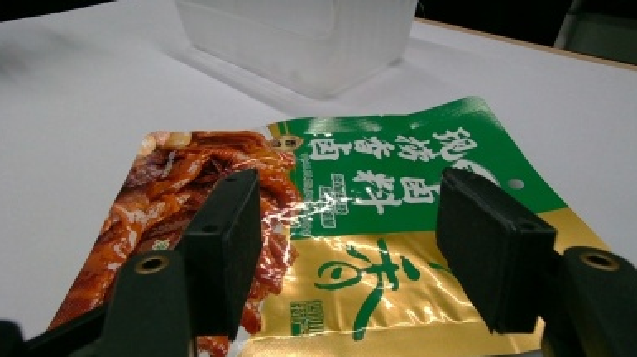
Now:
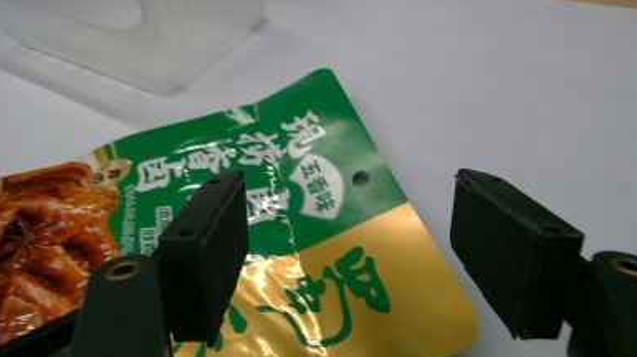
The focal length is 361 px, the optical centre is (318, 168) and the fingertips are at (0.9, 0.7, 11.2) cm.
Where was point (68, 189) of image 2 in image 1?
[251, 147]
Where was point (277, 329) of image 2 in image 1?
[446, 284]
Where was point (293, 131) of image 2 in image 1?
[445, 140]
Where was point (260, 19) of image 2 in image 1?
[397, 58]
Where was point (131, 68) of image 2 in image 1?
[298, 71]
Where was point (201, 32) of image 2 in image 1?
[361, 56]
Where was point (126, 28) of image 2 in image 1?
[315, 39]
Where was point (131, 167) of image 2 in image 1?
[304, 141]
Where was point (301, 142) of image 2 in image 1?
[454, 150]
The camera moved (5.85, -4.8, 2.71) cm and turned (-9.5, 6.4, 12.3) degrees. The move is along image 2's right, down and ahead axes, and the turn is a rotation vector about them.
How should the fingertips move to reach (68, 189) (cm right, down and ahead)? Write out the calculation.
Same point in image 1: (251, 147)
Lens distortion: small
Corrected for the turn = (251, 147) rotated by (9.5, -6.4, -12.3) degrees = (197, 105)
Parallax in x = 197 - 68 = 129 px
Pixels from centre = 197 - 318 = -121 px
Depth = (focal length * move right - pixels from centre * move ahead) / parallax = (361 * 5.85 - (-121) * 2.71) / 129 = (2111.85 - (-327.91)) / 129 = 2439.76 / 129 = 18.9 cm
Right of the camera = (x - centre x) * depth / focal length = (68 - 318) * 18.9 / 361 = -13.1 cm
Down from the camera = (y - centre y) * depth / focal length = (189 - 168) * 18.9 / 361 = 1.1 cm
Offset = (right, down, depth) - fingertips = (-13.1, 1.1, 18.9) - (0.9, 0.7, 11.2) = (-14.0, 0.4, 7.7) cm
Is that point where the fingertips would close? no
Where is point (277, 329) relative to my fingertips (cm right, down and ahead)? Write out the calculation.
Same point in image 1: (446, 284)
Lens distortion: small
Corrected for the turn = (446, 284) rotated by (9.5, -6.4, -12.3) degrees = (413, 195)
Parallax in x = 413 - 277 = 136 px
Pixels from centre = 413 - 318 = 95 px
Depth = (focal length * move right - pixels from centre * move ahead) / parallax = (361 * 5.85 - 95 * 2.71) / 136 = (2111.85 - 257.45) / 136 = 1854.4 / 136 = 13.6 cm
Right of the camera = (x - centre x) * depth / focal length = (277 - 318) * 13.6 / 361 = -1.5 cm
Down from the camera = (y - centre y) * depth / focal length = (329 - 168) * 13.6 / 361 = 6.1 cm
Offset = (right, down, depth) - fingertips = (-1.5, 6.1, 13.6) - (0.9, 0.7, 11.2) = (-2.4, 5.4, 2.4) cm
Is that point where the fingertips would close? no
